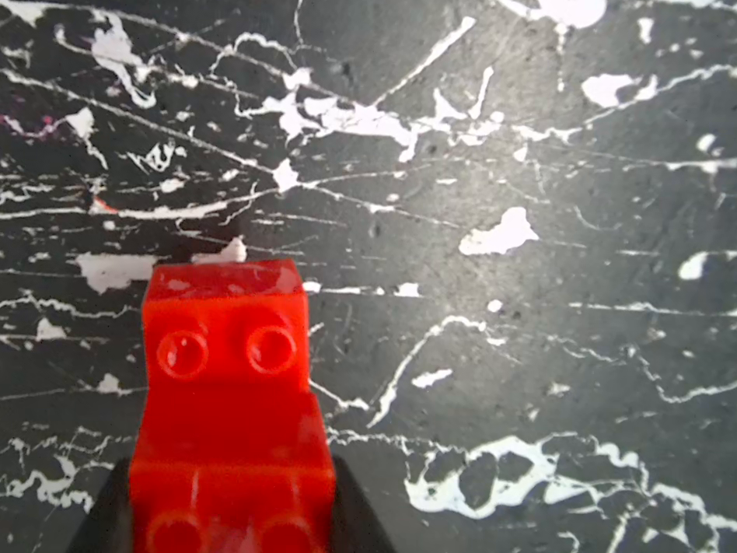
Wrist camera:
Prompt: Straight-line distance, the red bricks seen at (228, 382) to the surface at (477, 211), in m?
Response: 0.082 m.

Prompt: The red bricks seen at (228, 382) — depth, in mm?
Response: 89 mm.

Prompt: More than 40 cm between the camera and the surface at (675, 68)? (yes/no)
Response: No.

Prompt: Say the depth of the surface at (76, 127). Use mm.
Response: 110 mm.

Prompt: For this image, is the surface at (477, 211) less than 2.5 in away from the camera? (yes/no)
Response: No.

